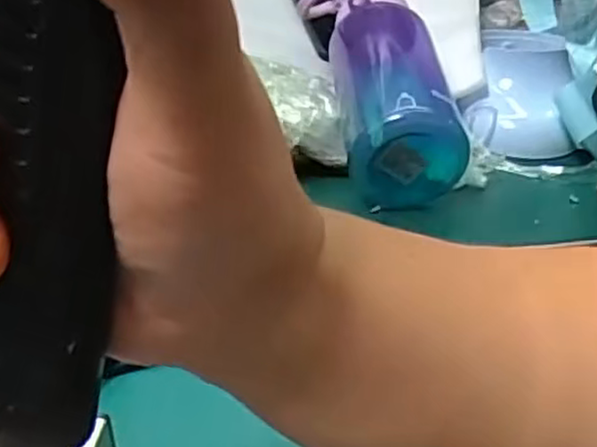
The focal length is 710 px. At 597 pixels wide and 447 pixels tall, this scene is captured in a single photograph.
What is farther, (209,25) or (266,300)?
(266,300)

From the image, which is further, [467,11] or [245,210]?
[467,11]

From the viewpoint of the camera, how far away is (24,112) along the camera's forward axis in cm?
15.1

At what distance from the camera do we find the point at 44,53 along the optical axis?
0.146 m

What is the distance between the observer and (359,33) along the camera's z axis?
0.591 m

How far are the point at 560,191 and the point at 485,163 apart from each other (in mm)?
66

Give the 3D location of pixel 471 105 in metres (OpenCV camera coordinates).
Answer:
(0.151, -0.103, 0.604)

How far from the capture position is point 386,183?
519 millimetres

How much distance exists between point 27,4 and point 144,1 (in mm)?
28

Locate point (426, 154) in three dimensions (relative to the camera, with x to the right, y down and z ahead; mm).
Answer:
(91, -49, 496)

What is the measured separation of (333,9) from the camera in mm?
627

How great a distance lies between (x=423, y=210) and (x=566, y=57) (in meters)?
0.211

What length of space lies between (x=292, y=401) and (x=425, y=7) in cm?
56.9

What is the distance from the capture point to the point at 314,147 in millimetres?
557

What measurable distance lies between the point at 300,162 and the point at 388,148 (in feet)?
0.330

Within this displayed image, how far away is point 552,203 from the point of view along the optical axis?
0.546 meters

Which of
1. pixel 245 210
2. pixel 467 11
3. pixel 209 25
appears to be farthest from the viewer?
pixel 467 11

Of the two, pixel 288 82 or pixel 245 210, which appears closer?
pixel 245 210

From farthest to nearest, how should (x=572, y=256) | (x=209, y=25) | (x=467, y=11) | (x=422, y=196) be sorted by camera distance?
(x=467, y=11) > (x=422, y=196) > (x=572, y=256) > (x=209, y=25)

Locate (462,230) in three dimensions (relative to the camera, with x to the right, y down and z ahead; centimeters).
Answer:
(12.8, 0.6, 54.4)

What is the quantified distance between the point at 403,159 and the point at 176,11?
0.382 meters

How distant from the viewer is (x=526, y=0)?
2.624 feet

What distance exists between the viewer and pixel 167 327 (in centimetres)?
18.4
